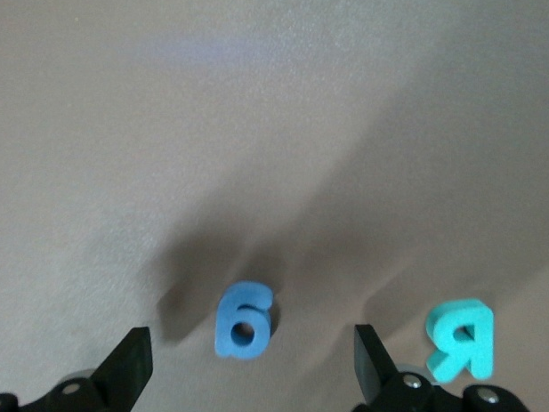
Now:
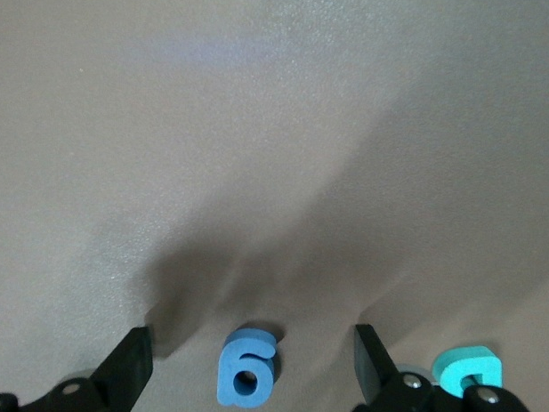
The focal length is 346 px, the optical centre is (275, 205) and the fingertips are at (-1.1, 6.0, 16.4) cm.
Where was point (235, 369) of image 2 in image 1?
[232, 321]
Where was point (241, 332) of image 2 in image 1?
[239, 284]
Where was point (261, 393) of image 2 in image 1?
[257, 344]
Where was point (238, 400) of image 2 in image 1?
[235, 351]
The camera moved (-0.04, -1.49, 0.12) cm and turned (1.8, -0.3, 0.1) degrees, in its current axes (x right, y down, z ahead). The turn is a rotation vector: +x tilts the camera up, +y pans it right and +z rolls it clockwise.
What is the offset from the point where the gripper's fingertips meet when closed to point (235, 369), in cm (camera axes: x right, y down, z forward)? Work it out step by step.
Same point in image 1: (232, 321)
Lens distortion: small
With the camera's turn undone = (232, 321) rotated by (-1.8, 0.3, -0.1) degrees = (234, 333)
Shift in y = 333 - 369 = -36 px
Pixels from centre = 333 - 205 = 128 px
Depth = (focal length · move down - pixels from centre · move ahead) / shift = (346 · (-1.49) - 128 · 0.12) / (-36) = (-515.54 - 15.36) / (-36) = -530.9 / (-36) = 14.7 cm
Right of the camera = (x - centre x) · depth / focal length = (235 - 275) · 14.7 / 346 = -1.7 cm
Down from the camera = (y - centre y) · depth / focal length = (369 - 205) · 14.7 / 346 = 7.0 cm
From the fingertips = (right, down, depth) - fingertips = (-1.7, 7.0, 14.7) - (-1.1, 6.0, 16.4) = (-0.6, 1.0, -1.7) cm
Between the fingers? yes
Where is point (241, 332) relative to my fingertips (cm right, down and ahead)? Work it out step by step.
Same point in image 1: (239, 284)
Lens distortion: small
With the camera's turn undone = (239, 284) rotated by (-1.8, 0.3, -0.1) degrees = (241, 296)
Shift in y = 296 - 332 = -36 px
Pixels from centre = 296 - 205 = 91 px
Depth = (focal length · move down - pixels from centre · move ahead) / shift = (346 · (-1.49) - 91 · 0.12) / (-36) = (-515.54 - 10.92) / (-36) = -526.46 / (-36) = 14.6 cm
Right of the camera = (x - centre x) · depth / focal length = (241 - 275) · 14.6 / 346 = -1.4 cm
Down from the camera = (y - centre y) · depth / focal length = (332 - 205) · 14.6 / 346 = 5.4 cm
From the fingertips = (right, down, depth) - fingertips = (-1.4, 5.4, 14.6) - (-1.1, 6.0, 16.4) = (-0.3, -0.6, -1.8) cm
Between the fingers? yes
